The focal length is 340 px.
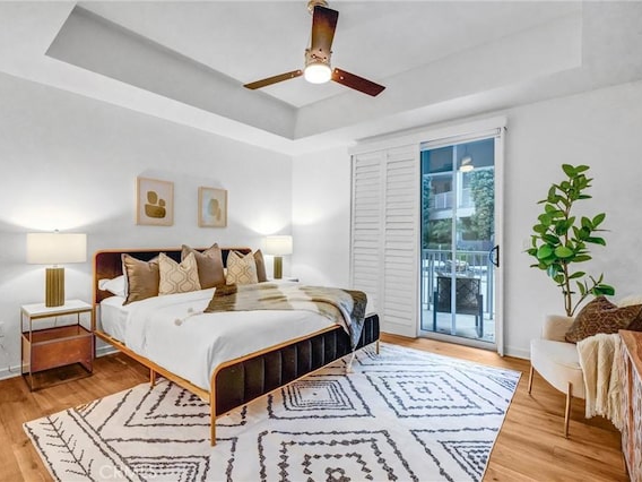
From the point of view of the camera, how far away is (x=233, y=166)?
195 inches

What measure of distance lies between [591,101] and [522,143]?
646 mm

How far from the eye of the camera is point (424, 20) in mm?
2873

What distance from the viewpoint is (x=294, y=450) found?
206 centimetres

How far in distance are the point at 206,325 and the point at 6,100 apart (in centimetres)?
280

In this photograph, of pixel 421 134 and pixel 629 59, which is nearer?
pixel 629 59

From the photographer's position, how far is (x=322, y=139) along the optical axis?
191 inches

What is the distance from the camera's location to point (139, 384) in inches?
116

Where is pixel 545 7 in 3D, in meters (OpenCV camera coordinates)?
(1.77, -1.84, 2.70)

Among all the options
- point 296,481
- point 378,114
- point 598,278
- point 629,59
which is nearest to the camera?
point 296,481

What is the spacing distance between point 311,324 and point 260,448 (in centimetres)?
94

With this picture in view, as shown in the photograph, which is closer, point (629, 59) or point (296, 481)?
point (296, 481)

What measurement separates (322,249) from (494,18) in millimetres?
3583

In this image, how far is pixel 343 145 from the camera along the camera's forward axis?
5.18m

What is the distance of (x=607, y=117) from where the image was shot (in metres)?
3.19

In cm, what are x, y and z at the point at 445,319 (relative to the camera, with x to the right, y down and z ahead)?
(165, 104, 453)

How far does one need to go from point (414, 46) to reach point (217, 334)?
3090 millimetres

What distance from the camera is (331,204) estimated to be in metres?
5.36

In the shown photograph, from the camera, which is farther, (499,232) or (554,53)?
(499,232)

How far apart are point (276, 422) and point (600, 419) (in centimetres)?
228

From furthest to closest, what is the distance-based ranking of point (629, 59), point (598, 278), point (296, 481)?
1. point (598, 278)
2. point (629, 59)
3. point (296, 481)

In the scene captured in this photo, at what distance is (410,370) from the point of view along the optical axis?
3287 mm

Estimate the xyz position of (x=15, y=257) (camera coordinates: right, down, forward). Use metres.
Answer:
(-2.75, 0.15, 3.08)
